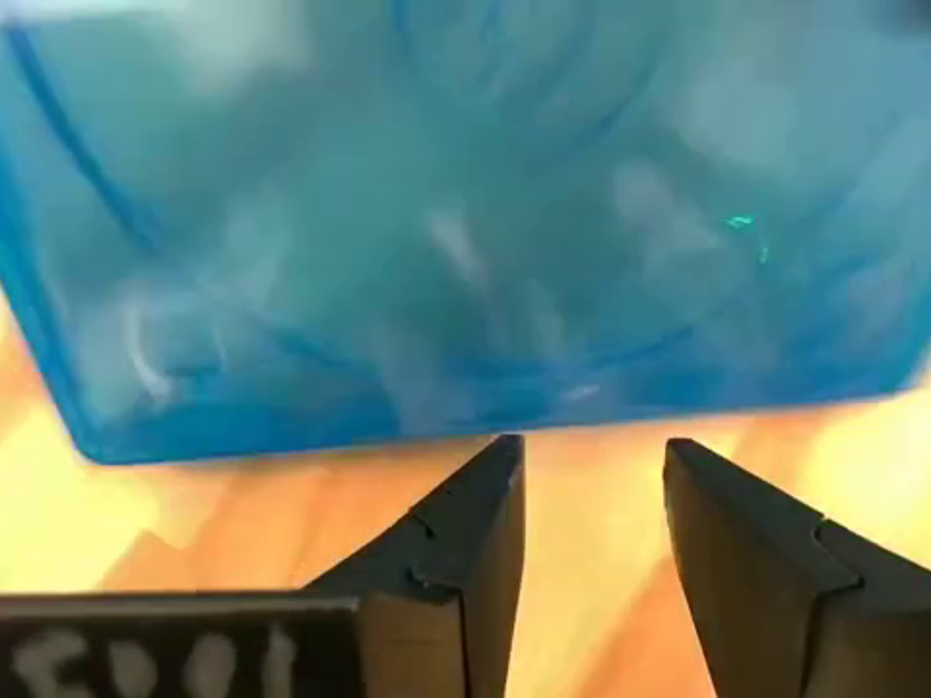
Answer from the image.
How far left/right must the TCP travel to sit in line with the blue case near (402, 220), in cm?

left 4.5

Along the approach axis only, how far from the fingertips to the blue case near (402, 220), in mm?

63

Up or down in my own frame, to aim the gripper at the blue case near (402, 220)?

up

